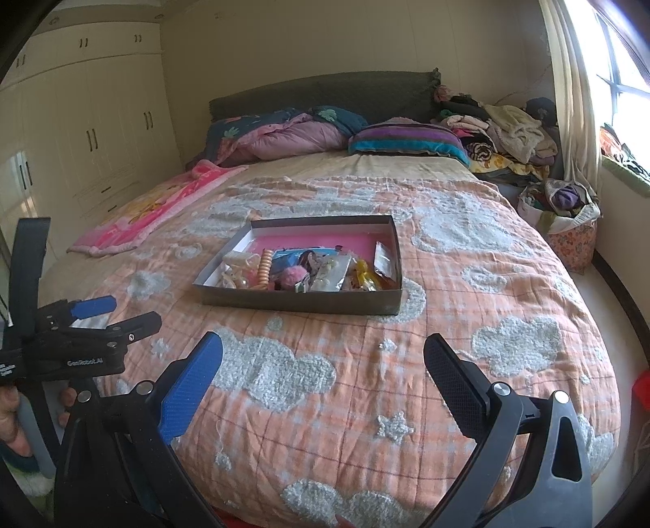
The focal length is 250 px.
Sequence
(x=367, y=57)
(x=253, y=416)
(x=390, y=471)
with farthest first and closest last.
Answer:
(x=367, y=57) > (x=253, y=416) > (x=390, y=471)

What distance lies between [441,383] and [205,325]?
0.322m

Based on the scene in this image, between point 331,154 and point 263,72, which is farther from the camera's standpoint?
point 263,72

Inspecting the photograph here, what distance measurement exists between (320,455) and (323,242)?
1.204 ft

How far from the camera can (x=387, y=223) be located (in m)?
0.469

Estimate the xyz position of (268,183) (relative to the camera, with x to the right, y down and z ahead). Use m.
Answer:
(-0.194, -0.291, 0.835)

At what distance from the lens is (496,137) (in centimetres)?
119.1

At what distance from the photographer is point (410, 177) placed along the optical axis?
2.642 feet

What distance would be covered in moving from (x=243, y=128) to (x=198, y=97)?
1.574 meters

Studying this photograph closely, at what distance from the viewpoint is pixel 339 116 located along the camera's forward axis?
1.252 m

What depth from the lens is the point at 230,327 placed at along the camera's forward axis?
0.316 metres

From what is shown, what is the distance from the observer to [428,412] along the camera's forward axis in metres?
0.194

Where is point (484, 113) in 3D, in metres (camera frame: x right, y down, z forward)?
(1.180, -1.113, 1.277)

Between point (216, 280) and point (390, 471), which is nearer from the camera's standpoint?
point (390, 471)

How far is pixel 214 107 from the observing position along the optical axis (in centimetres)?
198.2

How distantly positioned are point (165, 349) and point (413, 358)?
32.8 cm

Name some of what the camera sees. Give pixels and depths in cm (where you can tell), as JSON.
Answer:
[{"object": "orange spiral band", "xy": [265, 270]}, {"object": "pink pom-pom", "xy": [293, 277], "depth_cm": 31.3}, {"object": "bag", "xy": [568, 228]}]

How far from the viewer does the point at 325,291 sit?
1.021 ft
